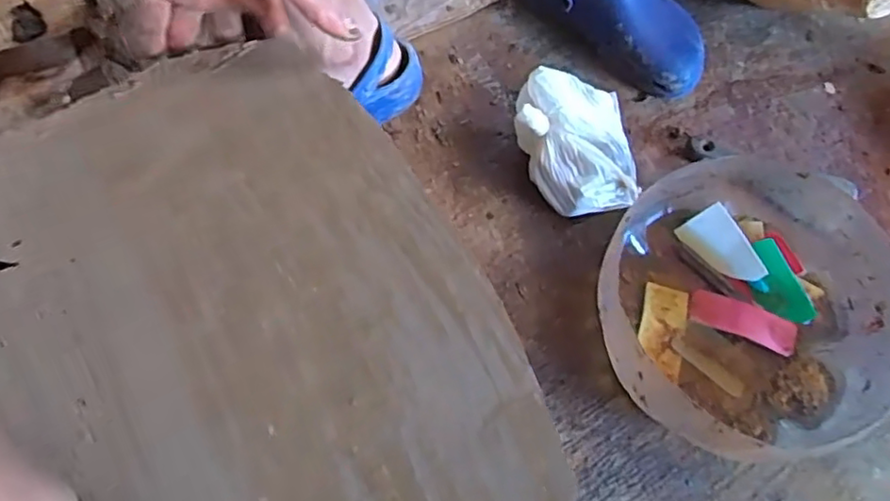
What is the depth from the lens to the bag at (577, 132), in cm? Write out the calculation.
Opposite edges: (544, 66), (584, 215)
True size across the line of sight ≈ 16.1 cm
Size in pixels = √((584 − 544)² + (215 − 66)²) = 154 px
Focal length ≈ 630 px
Distance = focal length × true size / size in pixels = 630 × 16.1 / 154 = 65.9 cm
